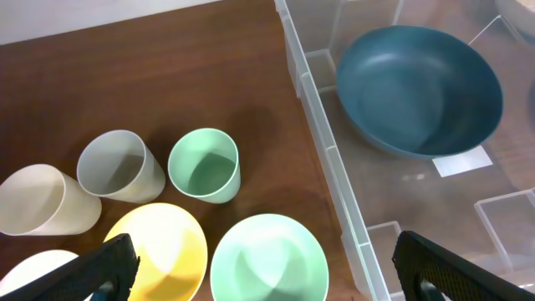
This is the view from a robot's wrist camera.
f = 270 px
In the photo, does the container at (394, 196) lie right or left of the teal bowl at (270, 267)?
right
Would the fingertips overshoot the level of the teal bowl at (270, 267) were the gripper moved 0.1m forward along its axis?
No.
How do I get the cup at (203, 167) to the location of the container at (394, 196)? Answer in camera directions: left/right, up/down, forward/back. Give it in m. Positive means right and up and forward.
(0.25, -0.04, -0.02)
